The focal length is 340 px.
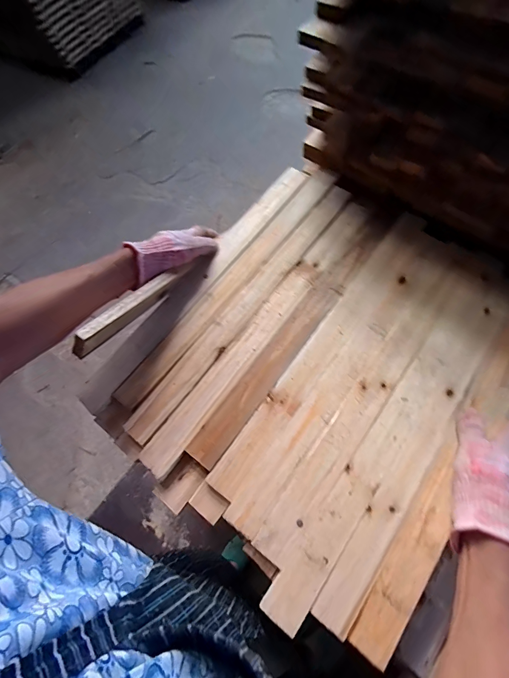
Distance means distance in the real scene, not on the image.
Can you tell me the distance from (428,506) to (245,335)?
0.972ft

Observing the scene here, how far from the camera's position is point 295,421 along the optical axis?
1.389 feet

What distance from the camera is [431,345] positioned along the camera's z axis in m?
0.446

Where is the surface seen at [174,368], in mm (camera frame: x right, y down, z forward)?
(-108, 40, 455)

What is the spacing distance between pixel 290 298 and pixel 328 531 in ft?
0.970

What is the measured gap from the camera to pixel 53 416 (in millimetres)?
1977

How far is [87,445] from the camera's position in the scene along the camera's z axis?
1947 mm

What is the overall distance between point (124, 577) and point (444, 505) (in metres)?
0.333

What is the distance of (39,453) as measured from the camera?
6.341 feet

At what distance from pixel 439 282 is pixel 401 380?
16.1cm

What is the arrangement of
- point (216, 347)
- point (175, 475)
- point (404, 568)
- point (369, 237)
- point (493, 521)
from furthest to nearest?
1. point (369, 237)
2. point (216, 347)
3. point (175, 475)
4. point (404, 568)
5. point (493, 521)

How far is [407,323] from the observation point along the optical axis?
0.461 meters

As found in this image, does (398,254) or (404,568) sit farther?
(398,254)

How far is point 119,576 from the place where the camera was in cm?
28.3

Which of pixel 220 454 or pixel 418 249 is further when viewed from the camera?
pixel 418 249

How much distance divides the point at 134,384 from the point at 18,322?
0.520 ft

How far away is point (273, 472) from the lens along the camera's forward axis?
0.401 m

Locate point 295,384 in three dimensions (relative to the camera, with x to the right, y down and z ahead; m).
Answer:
(0.054, 0.060, 0.440)

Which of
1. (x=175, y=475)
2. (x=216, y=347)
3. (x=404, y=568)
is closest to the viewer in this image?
(x=404, y=568)

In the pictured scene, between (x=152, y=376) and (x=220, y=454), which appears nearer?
(x=220, y=454)

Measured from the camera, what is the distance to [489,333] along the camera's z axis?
44.9 cm

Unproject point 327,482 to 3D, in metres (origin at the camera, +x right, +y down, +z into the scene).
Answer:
(0.084, 0.166, 0.391)

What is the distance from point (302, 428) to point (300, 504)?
0.086 metres
